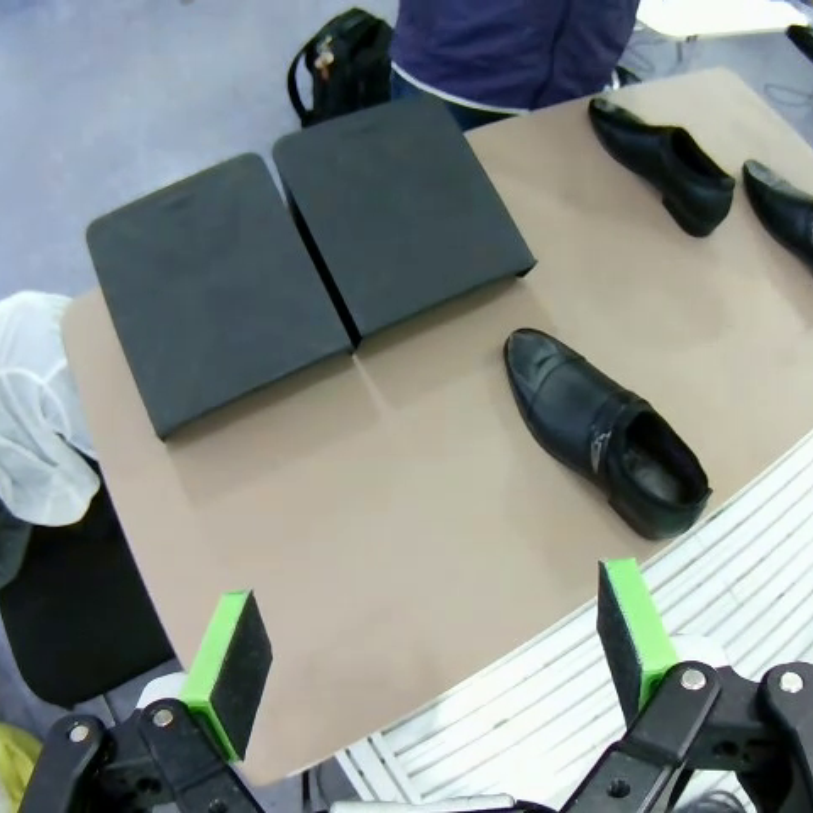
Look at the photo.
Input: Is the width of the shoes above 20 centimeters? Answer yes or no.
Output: no
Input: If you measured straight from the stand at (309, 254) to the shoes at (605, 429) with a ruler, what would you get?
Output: 35.4 centimeters
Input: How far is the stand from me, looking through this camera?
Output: 63.5 centimeters
